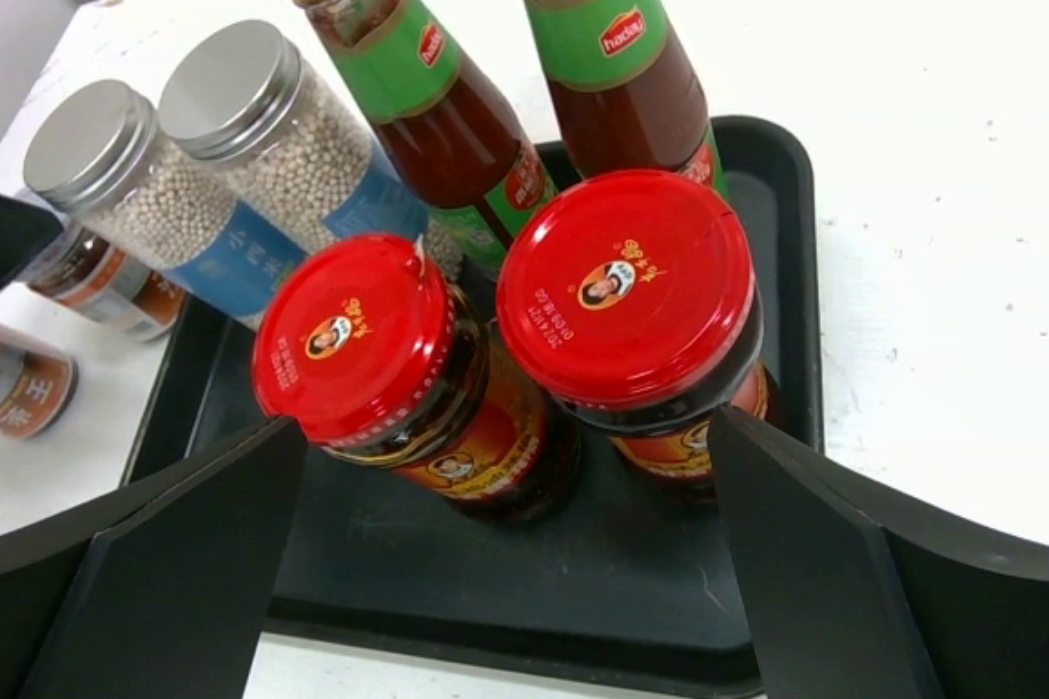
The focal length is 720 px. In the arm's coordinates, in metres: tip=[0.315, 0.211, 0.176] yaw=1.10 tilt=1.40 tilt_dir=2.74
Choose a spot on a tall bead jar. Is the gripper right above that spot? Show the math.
Tall bead jar: at (98, 160)
Going straight down, the gripper lands at: (670, 567)
Gap right in the image: about -0.170 m
Gap up in the image: about 0.137 m
Image right, in the arm's axes = (cos(yaw), sin(yaw)) = (cos(1.10), sin(1.10)) = (0.454, 0.891)
Image up, in the arm's axes = (-sin(yaw), cos(yaw)) = (-0.891, 0.454)
Move = gap right * image right + gap up * image up = -0.170 * (0.454, 0.891) + 0.137 * (-0.891, 0.454) = (-0.199, -0.089) m
Goal = tip + move = (0.315, 0.211) + (-0.199, -0.089) = (0.116, 0.122) m
Distance to move = sqrt((-0.199)^2 + (-0.089)^2) = 0.218 m
Lined up (within 0.02 m)? 0.218 >= 0.02, so no
